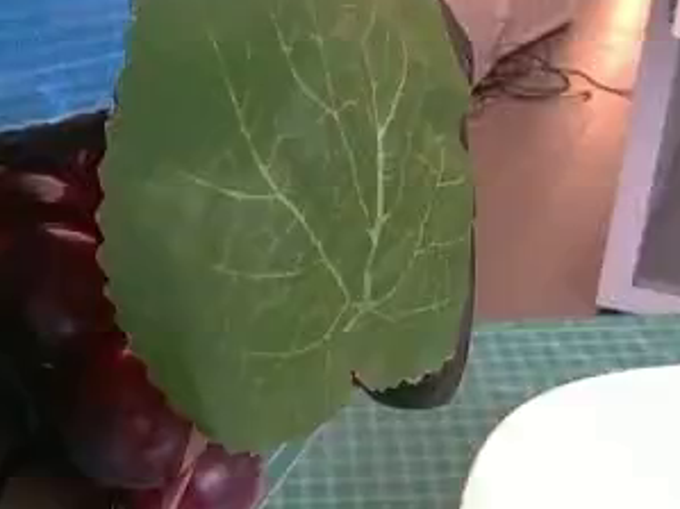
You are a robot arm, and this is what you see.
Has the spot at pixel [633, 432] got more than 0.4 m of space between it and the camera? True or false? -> false
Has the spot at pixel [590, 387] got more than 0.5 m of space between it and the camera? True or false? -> false
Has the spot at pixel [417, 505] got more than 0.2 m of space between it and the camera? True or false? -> true
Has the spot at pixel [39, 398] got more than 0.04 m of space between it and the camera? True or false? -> true
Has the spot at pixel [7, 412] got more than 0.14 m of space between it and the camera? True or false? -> false
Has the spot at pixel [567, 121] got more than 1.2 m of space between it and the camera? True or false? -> true
